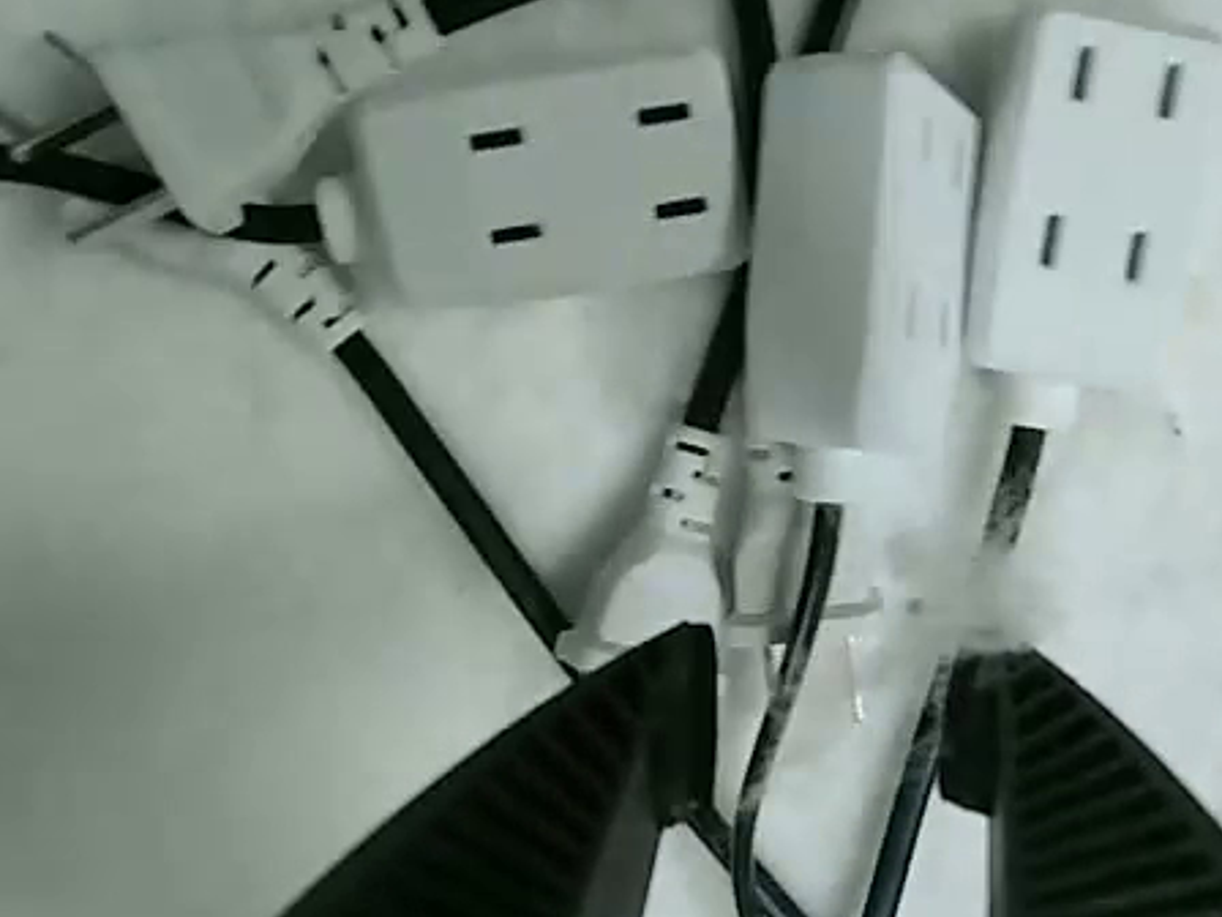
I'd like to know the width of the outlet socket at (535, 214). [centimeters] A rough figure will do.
3 cm
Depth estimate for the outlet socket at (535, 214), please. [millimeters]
161 mm
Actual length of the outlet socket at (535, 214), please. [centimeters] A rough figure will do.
5 cm
